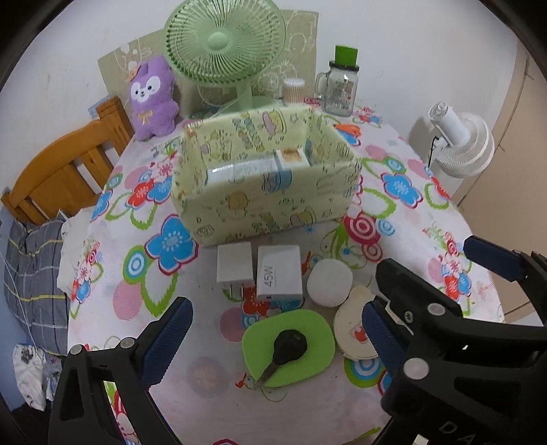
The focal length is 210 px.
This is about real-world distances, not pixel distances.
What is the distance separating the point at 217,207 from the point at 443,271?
1.000ft

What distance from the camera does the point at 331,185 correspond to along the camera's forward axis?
0.687 ft

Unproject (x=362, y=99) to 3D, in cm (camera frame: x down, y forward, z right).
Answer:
(-45.6, 53.0, 28.1)

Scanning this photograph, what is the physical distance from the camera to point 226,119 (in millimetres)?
257

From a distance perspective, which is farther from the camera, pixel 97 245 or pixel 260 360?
pixel 97 245

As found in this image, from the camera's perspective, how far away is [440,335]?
44 mm

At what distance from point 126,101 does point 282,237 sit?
1.963 ft

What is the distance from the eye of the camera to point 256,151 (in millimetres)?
311

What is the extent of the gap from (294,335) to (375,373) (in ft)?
0.336

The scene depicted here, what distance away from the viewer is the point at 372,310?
0.090m

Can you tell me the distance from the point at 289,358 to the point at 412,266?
0.194 metres

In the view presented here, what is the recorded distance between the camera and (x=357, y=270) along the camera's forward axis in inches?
9.29

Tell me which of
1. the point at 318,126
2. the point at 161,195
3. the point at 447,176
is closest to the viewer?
the point at 318,126

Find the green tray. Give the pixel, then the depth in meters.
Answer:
(317,342), 0.190 meters

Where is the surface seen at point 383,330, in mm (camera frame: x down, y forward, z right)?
(39, 76, 46)

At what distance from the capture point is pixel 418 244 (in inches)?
9.91

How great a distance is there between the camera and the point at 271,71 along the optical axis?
435mm

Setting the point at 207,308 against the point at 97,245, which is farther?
the point at 97,245
